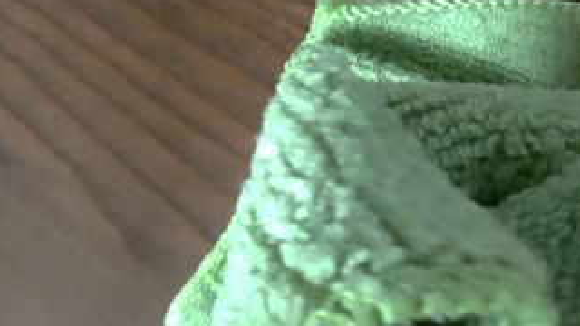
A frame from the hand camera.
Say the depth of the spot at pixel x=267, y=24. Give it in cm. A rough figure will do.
17 cm
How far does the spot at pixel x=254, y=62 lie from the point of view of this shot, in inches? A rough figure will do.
7 in
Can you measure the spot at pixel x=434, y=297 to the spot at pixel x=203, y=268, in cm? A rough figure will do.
11 cm
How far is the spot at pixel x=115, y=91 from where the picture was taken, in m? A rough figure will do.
0.20 m
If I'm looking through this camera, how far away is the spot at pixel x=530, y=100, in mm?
120 mm
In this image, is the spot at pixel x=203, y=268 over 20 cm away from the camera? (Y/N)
N
